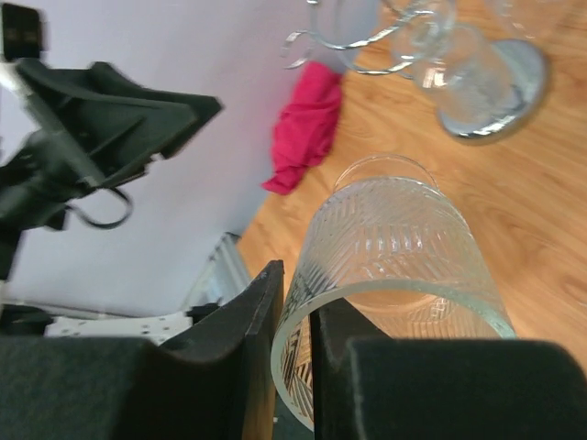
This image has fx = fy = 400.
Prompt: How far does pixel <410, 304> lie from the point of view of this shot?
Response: approx. 15.7 centimetres

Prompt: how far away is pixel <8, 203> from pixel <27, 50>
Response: approx. 12.5 centimetres

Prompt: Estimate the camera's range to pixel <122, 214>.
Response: approx. 81.7 centimetres

